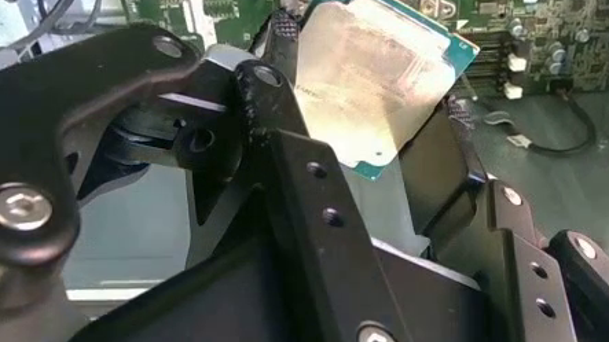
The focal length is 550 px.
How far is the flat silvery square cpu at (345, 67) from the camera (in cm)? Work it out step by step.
Actual size ≈ 4.1 cm
Edge pixels: (299, 40), (429, 116)
Size in pixels = √((429 − 299)² + (116 − 40)²) = 151 px
Distance = focal length × actual size / size in pixels = 550 × 4.1 / 151 = 14.9 cm
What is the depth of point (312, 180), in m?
0.08
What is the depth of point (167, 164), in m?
0.10
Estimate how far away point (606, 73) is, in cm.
33.9
